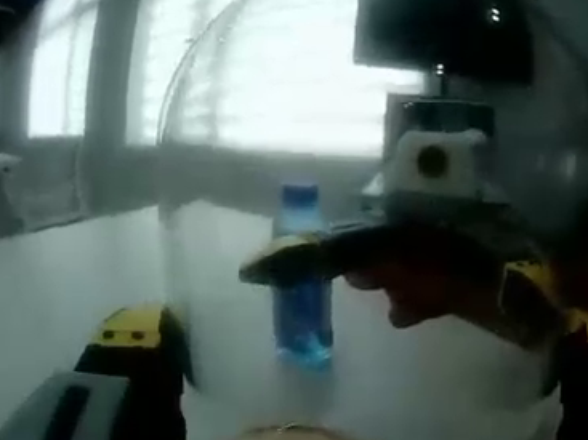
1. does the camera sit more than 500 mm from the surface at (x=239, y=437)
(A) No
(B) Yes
(A)
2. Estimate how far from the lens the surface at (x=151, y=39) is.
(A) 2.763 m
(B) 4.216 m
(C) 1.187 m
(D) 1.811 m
(D)
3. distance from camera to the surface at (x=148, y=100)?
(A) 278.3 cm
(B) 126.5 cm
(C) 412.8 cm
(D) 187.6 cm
(D)
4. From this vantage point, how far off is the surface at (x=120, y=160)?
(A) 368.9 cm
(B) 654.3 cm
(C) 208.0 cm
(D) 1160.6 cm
(C)
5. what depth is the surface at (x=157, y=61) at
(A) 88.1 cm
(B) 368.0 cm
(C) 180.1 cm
(C)
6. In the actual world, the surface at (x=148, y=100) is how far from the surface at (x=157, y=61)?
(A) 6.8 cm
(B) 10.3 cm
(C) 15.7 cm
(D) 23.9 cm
(D)
